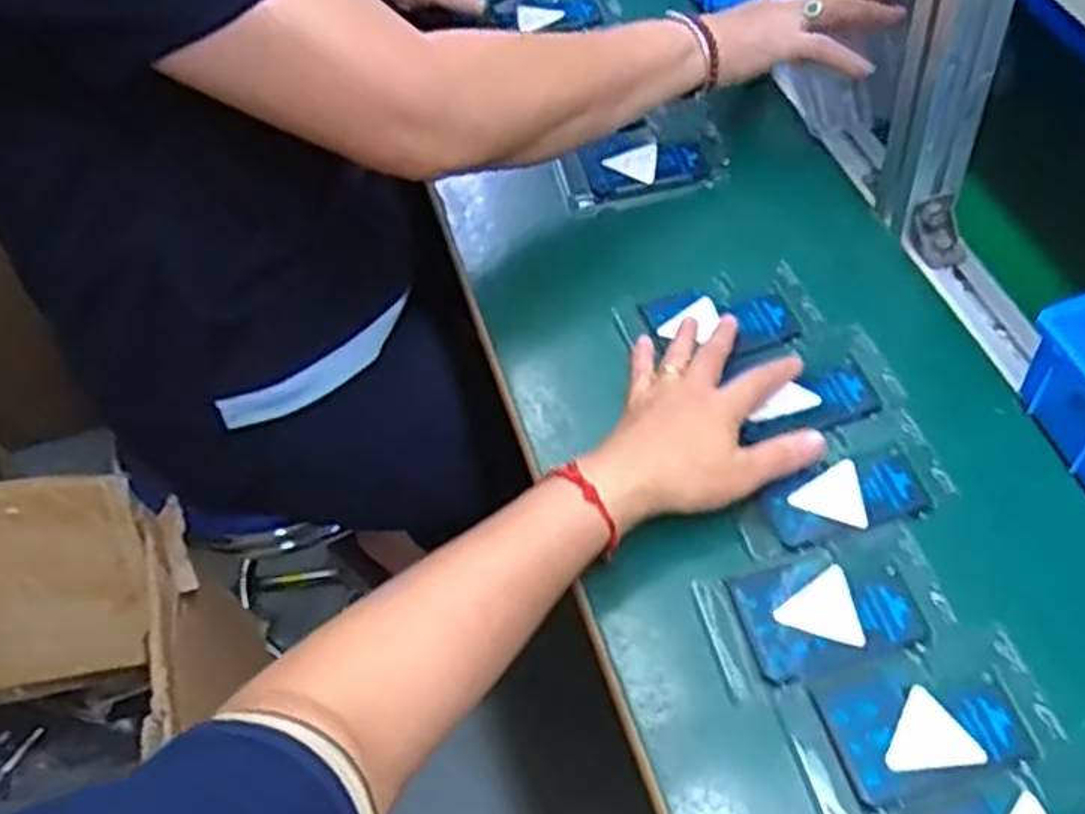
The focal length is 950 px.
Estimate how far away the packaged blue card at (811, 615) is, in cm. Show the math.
Endpoints: (711, 644), (911, 590)
Actual size ~ 11.1 cm
Size in the image = sqrt((911 - 711)**2 + (644 - 590)**2) = 207 px
Distance = focal length * actual size / size in the image = 950 * 11.1 / 207 = 50.9 cm
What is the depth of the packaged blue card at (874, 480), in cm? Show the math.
Endpoints: (756, 511), (918, 461)
Actual size ~ 9.8 cm
Size in the image = sqrt((918 - 756)**2 + (511 - 461)**2) = 170 px
Distance = focal length * actual size / size in the image = 950 * 9.8 / 170 = 54.8 cm
